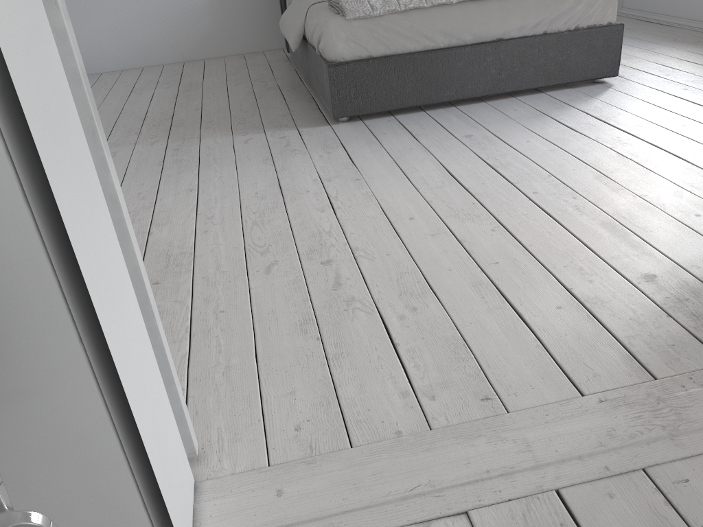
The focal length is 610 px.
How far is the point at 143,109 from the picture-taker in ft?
13.0

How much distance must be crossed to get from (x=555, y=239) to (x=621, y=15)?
13.9 ft

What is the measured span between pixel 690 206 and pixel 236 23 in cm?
428

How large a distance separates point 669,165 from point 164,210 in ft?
6.56

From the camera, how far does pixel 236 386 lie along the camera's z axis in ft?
4.80

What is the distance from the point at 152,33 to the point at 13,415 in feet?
16.4

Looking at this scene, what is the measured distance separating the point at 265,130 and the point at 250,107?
55 centimetres

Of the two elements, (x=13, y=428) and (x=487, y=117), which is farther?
(x=487, y=117)

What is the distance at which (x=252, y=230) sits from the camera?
2206 mm

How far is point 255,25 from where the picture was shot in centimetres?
529

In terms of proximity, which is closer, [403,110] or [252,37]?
[403,110]

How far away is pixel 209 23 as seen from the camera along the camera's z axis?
521 cm

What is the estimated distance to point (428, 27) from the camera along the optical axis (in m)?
3.09

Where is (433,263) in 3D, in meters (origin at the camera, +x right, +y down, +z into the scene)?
(0.25, 0.01, 1.88)

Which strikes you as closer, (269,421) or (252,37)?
(269,421)

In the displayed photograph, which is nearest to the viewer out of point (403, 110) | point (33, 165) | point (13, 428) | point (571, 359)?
point (33, 165)

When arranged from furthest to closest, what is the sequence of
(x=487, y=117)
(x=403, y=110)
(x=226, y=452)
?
1. (x=403, y=110)
2. (x=487, y=117)
3. (x=226, y=452)

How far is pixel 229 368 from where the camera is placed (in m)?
1.53

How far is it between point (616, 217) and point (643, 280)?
0.40 metres

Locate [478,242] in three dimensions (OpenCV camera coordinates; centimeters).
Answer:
(41, -6, 198)

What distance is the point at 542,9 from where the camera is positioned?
3.15 m

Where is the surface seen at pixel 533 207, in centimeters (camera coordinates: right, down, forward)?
(64, -19, 216)

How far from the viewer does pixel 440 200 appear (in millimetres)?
2298
